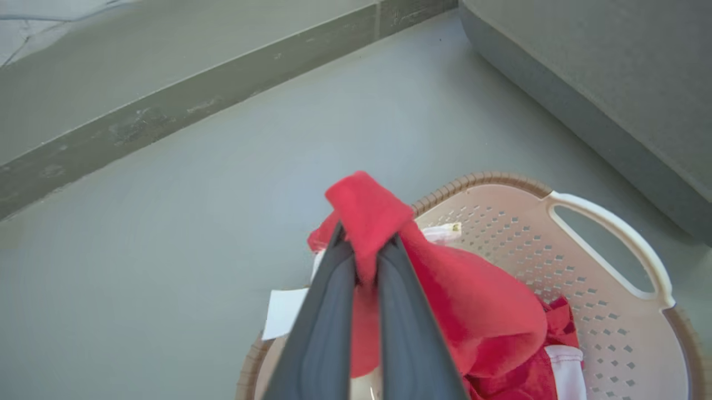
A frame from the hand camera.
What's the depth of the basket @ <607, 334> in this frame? 23 cm
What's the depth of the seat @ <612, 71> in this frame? 28 cm
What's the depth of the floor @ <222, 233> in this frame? 36 cm
